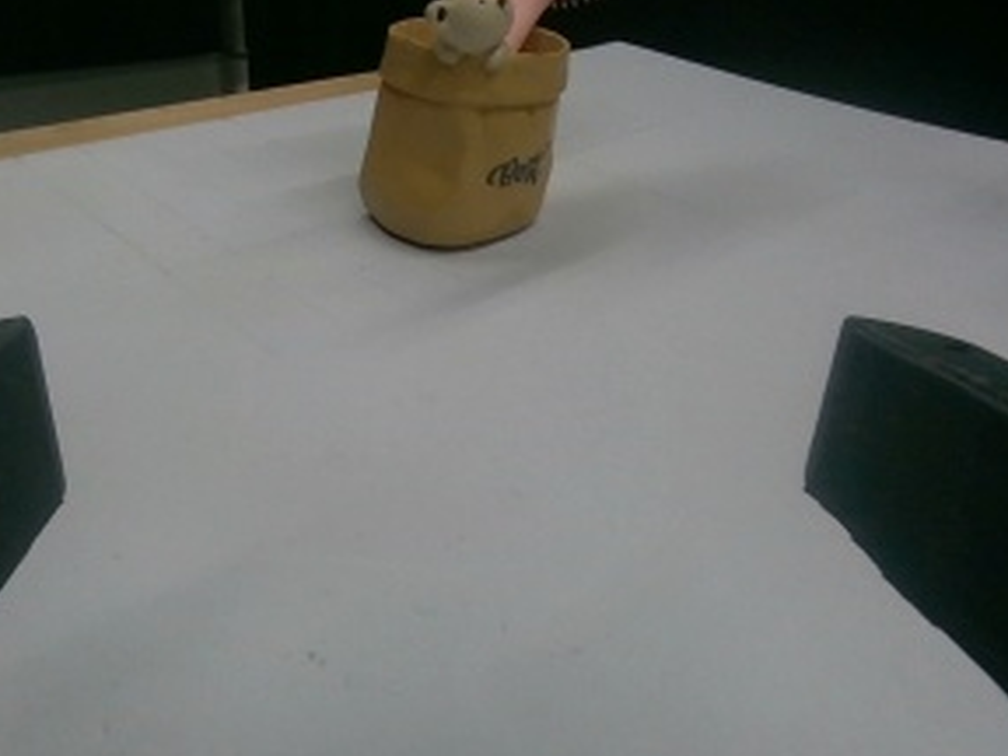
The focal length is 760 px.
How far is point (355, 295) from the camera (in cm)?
28.8
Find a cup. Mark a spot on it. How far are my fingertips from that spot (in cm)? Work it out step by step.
Where the fingertips would meet: at (430, 360), depth ≈ 10.8 cm
Cup: at (460, 138), depth ≈ 29.5 cm
Ahead = object depth − fingertip depth = 29.5 − 10.8 = 18.7 cm
Right of the fingertips ≈ 2.0 cm
Down from the fingertips ≈ -9.4 cm
Total distance = √(ahead² + right² + down²) = √(18.7² + 2.0² + (-9.4)²) = 21.0 cm
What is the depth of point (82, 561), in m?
0.178
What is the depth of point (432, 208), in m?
0.309
